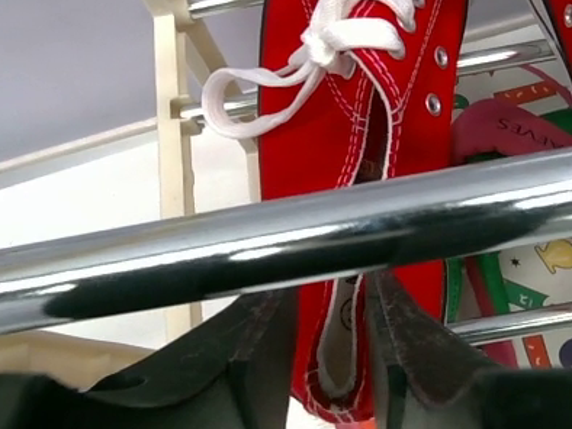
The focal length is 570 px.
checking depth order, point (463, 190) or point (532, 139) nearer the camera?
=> Point (463, 190) is the nearer one.
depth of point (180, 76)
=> About 0.261 m from the camera.
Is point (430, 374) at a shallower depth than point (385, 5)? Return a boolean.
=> true
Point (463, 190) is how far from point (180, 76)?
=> Looks like 0.223 m.
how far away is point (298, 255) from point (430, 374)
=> I'd say 0.028 m.
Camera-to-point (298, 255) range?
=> It's about 0.061 m away.
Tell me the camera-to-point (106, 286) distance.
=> Looks like 0.064 m.
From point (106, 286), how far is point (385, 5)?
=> Approximately 0.137 m.
